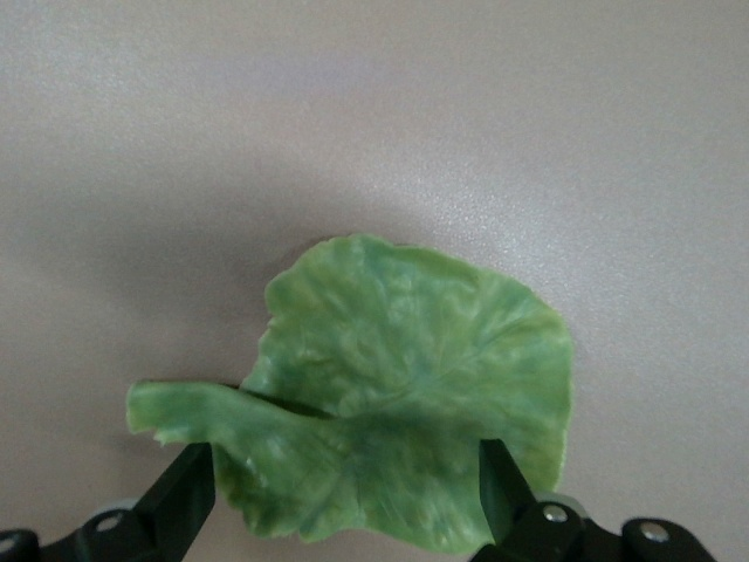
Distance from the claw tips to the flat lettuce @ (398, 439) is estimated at two centimetres.
